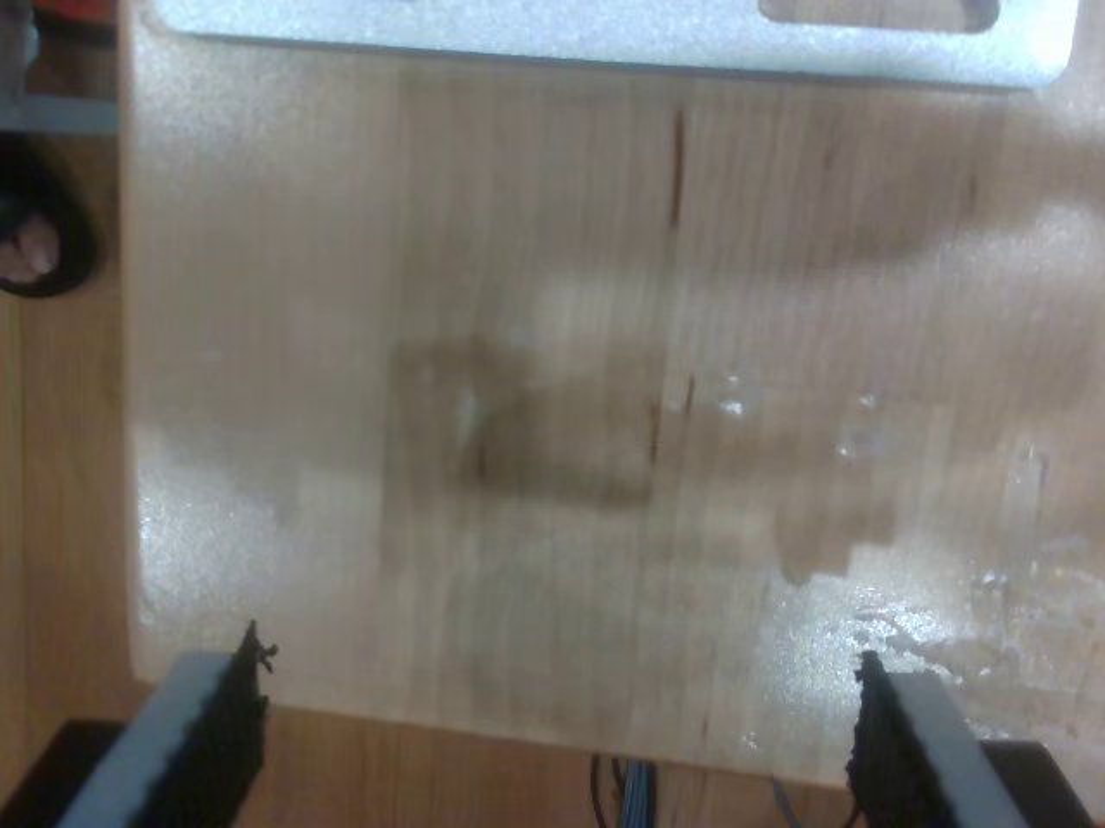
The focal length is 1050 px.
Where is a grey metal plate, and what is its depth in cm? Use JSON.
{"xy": [1022, 50], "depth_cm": 13.6}
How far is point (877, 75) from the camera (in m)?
0.140
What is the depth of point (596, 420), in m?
0.160
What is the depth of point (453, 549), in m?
0.169
